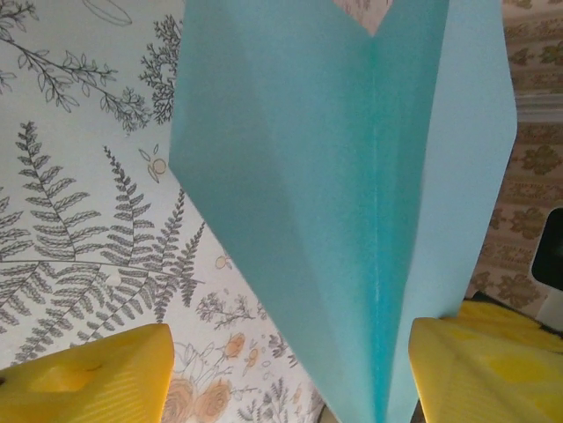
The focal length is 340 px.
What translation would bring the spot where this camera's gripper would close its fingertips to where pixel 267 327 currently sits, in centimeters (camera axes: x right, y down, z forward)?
(-1.5, 5.5, 17.2)

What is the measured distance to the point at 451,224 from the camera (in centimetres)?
11.4

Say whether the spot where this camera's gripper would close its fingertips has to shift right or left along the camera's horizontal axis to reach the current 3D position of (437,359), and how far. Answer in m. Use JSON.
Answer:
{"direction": "right", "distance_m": 0.033}

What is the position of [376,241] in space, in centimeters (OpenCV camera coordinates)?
(3.1, 1.0, 11.5)

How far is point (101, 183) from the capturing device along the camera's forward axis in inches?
5.81

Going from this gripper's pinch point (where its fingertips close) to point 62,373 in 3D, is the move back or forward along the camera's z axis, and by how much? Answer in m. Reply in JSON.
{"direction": "back", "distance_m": 0.022}

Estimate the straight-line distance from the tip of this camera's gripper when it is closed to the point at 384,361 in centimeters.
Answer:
4.1

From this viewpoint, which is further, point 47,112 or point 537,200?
point 537,200

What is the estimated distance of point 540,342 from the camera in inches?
5.10

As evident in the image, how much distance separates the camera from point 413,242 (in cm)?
10.8

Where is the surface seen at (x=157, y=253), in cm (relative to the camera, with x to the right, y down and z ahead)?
(-6.6, 2.1, 17.6)

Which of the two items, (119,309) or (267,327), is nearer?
(119,309)

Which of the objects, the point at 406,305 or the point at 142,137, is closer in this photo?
the point at 406,305

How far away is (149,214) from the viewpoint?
169mm

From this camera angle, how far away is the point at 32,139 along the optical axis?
125 millimetres

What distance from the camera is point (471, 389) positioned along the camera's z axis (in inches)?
2.51

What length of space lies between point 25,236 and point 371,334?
132mm

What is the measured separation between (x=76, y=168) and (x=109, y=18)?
63 millimetres

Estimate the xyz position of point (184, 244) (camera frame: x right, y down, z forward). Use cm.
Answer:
(-5.5, 1.8, 18.9)

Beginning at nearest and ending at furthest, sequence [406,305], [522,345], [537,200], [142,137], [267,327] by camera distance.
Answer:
[522,345] < [406,305] < [142,137] < [267,327] < [537,200]

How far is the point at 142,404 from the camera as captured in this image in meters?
0.077

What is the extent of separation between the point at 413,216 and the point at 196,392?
0.181 metres

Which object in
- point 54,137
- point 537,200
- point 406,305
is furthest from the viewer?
point 537,200

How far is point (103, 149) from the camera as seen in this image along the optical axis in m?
0.146

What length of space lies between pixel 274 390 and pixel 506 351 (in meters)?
0.255

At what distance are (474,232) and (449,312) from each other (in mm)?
30

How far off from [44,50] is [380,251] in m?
0.140
